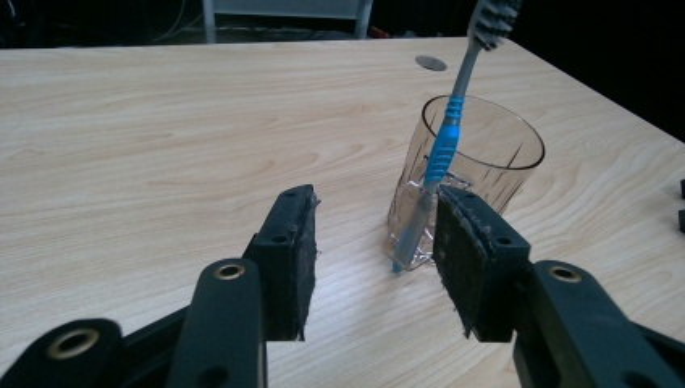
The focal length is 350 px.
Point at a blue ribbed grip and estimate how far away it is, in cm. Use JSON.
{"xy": [443, 149], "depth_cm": 18.3}
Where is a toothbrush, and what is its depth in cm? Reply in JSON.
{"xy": [493, 16], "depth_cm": 14.2}
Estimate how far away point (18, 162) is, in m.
0.261
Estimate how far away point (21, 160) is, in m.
0.262
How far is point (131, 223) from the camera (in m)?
0.241
